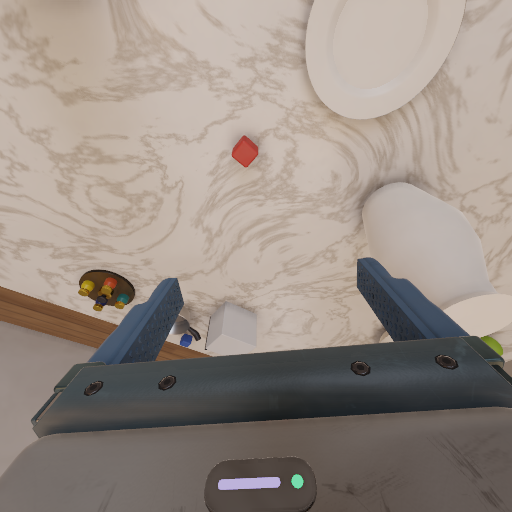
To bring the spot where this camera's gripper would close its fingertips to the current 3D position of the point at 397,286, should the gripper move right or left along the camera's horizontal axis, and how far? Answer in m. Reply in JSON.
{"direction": "right", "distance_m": 0.059}

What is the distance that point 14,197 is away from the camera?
67.5cm

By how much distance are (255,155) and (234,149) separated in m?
0.047

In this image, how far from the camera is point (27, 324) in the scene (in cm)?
275.4

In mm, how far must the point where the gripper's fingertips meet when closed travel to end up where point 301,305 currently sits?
836

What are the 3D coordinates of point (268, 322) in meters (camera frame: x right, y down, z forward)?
(0.050, 0.268, 1.039)

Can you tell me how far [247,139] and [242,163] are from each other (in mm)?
50

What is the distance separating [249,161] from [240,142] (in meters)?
0.043

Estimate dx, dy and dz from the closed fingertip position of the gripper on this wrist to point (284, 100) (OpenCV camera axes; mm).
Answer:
(51, -333, 361)

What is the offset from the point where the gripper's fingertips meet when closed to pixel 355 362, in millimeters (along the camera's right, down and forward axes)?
(19, 11, -96)

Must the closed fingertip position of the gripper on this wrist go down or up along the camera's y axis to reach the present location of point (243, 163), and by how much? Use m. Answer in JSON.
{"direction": "up", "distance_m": 0.219}

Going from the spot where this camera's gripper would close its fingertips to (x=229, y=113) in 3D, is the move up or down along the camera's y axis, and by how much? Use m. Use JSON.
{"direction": "up", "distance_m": 0.315}

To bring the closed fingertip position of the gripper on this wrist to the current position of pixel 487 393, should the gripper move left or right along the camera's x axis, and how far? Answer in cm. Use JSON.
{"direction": "right", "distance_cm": 4.3}

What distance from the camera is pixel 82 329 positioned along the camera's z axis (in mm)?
2810

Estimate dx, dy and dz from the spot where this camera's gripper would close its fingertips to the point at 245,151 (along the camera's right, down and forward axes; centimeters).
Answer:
(-2.9, -23.9, 38.5)

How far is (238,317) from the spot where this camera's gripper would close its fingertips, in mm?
797

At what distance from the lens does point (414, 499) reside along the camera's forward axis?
4.0 cm

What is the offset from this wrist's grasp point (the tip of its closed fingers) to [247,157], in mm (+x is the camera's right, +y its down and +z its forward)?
(-25, -229, 393)

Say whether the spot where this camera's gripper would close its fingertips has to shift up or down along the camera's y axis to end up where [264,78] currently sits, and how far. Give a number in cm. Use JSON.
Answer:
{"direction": "up", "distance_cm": 36.1}

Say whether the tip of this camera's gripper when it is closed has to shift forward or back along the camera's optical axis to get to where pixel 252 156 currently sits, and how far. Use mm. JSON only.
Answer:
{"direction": "forward", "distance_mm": 392}
